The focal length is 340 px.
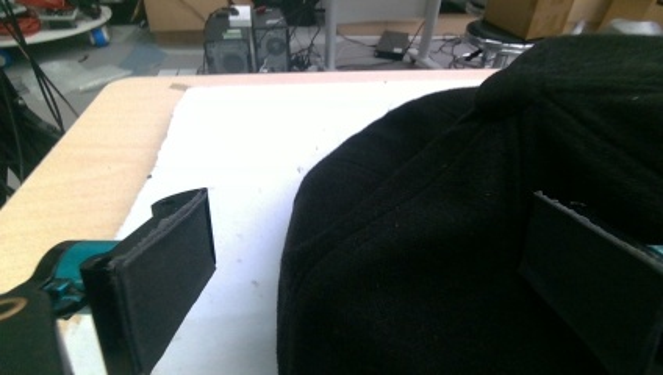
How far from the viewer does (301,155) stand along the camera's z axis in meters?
0.246

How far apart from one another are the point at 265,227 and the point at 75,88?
2.054m

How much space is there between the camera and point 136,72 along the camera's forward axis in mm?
1874

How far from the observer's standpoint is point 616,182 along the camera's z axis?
8.2cm

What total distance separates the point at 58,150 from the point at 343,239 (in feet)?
0.901

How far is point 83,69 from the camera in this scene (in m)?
1.894

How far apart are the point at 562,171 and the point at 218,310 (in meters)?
0.143

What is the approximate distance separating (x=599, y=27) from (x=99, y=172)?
10.957ft

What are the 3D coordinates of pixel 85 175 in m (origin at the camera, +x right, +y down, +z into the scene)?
(-0.175, -0.008, 0.239)

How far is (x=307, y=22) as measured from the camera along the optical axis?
2.537 m

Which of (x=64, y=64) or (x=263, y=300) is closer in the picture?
(x=263, y=300)

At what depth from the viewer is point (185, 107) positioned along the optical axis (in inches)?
11.70

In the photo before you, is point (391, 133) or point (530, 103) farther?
point (391, 133)

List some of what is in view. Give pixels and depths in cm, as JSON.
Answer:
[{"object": "cap", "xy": [469, 217], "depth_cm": 9.5}]

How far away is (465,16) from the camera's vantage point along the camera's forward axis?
2447mm

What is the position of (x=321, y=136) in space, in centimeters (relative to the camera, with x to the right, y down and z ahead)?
(-0.8, -4.0, 26.7)

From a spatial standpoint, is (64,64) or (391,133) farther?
(64,64)

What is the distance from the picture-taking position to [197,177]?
0.223 meters
